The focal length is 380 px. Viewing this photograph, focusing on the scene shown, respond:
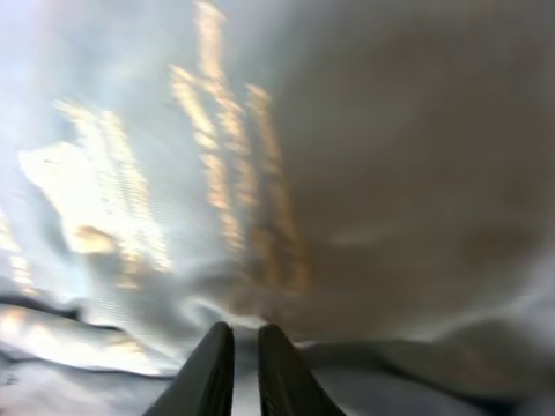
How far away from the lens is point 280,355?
0.07m

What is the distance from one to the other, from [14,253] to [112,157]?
77 millimetres

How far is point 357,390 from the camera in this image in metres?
0.10

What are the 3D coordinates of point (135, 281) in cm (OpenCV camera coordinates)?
(-4.9, 2.5, 12.6)

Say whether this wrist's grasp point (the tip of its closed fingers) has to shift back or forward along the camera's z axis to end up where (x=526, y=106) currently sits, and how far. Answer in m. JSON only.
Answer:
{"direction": "back", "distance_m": 0.021}

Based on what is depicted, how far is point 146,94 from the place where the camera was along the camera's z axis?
0.327ft

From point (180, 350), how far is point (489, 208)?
3.82 inches

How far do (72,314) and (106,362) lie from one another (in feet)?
0.08

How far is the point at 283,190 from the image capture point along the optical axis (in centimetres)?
9.5

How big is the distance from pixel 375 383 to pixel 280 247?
0.04 meters

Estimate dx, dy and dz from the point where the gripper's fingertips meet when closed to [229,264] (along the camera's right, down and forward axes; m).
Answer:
(-0.006, -0.018, 0.017)

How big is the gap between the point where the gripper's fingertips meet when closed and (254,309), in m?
0.01

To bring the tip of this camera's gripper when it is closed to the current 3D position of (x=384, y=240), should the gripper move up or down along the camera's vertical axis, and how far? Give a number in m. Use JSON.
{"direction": "up", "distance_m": 0.027}

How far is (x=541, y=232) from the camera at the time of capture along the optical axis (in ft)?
0.26

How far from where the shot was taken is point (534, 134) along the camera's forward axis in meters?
0.07

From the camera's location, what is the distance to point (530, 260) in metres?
0.08

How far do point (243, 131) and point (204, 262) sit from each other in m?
0.04

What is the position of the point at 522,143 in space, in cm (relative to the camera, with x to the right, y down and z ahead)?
(4.6, -1.2, 7.5)

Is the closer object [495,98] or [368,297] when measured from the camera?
[495,98]

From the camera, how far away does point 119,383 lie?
0.461 ft

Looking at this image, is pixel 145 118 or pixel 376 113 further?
pixel 145 118

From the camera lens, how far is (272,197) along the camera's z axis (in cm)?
9.8

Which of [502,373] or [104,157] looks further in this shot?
[104,157]

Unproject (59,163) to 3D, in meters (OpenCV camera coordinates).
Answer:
(-0.073, -0.015, 0.120)
